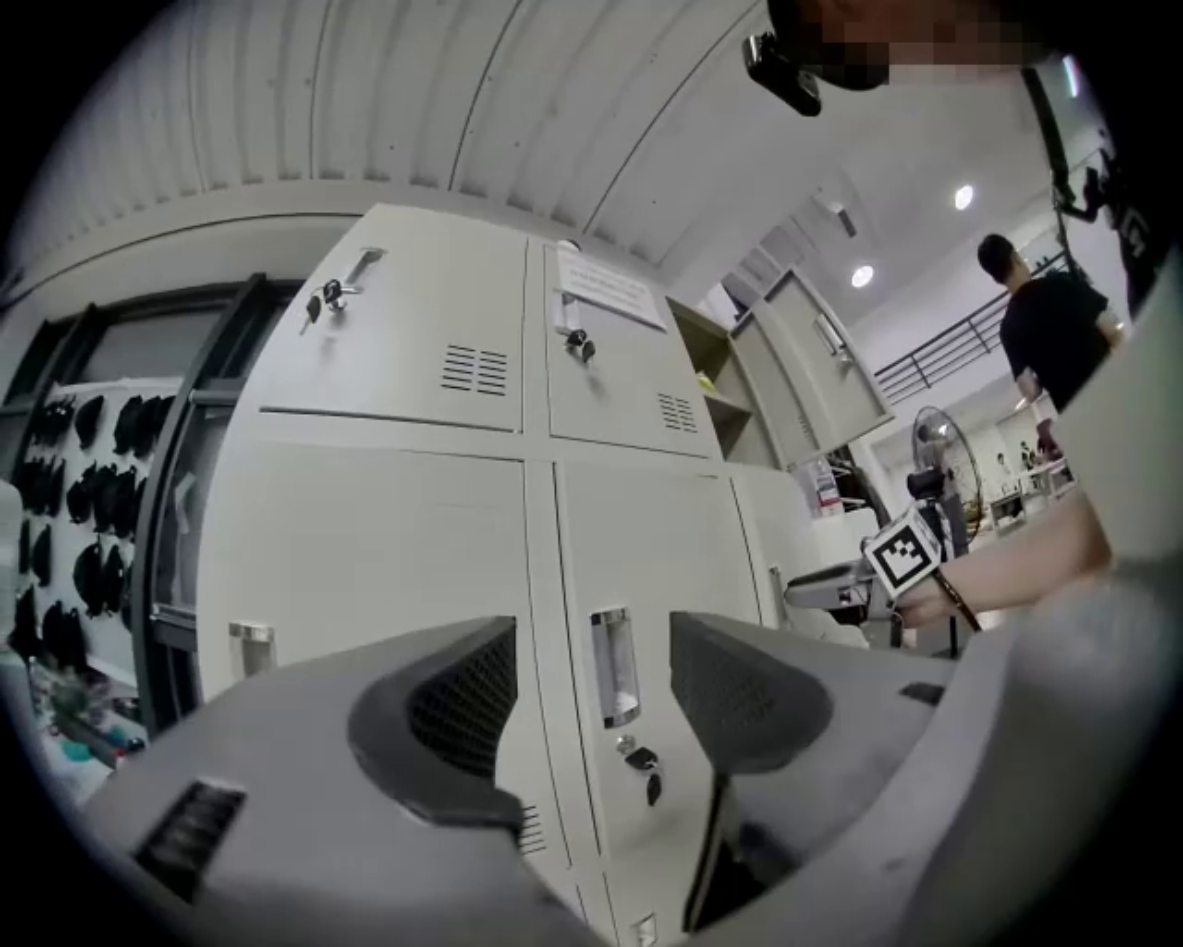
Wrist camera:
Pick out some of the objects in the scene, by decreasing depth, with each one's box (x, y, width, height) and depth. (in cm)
1. white paper sheet: [556, 246, 111, 85]; 44.0 cm
2. white metal locker: [543, 248, 174, 209]; 39.0 cm
3. white metal locker: [556, 464, 202, 479]; 28.9 cm
4. white metal locker: [251, 205, 276, 226]; 26.6 cm

